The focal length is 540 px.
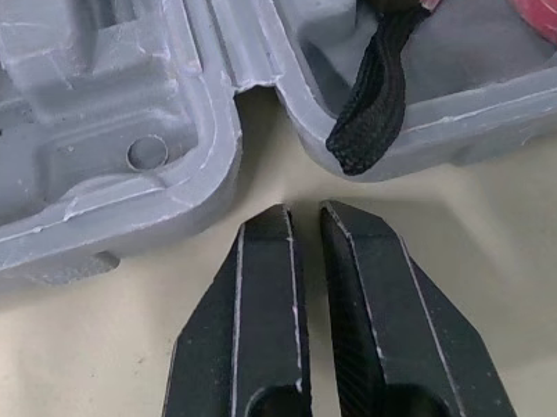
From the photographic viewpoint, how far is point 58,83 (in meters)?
0.10

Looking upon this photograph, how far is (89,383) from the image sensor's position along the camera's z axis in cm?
9.6

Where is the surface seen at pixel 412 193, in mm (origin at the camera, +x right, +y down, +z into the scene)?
(25, -3, 103)

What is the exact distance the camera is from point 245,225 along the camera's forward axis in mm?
92

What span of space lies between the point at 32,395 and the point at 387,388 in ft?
0.22

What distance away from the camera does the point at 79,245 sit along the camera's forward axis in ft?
0.24

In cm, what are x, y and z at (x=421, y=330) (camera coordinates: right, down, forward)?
(1.7, 1.5, 6.7)

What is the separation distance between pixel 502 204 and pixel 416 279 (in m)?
0.04

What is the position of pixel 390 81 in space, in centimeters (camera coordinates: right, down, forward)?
(1.6, -1.9, 8.1)

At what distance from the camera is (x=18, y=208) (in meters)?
0.10

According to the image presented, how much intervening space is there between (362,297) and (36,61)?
0.222ft

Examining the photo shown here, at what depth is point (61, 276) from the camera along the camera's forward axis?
0.276ft

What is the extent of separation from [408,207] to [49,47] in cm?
7.0

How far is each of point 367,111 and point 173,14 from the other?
37 mm

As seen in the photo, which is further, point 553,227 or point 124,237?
point 553,227

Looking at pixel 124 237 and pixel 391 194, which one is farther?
pixel 391 194

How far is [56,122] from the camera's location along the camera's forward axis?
102 mm

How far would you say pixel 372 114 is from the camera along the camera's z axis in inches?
2.96

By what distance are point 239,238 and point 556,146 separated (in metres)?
0.06

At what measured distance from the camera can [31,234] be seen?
0.07 m

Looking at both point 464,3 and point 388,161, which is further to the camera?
point 464,3
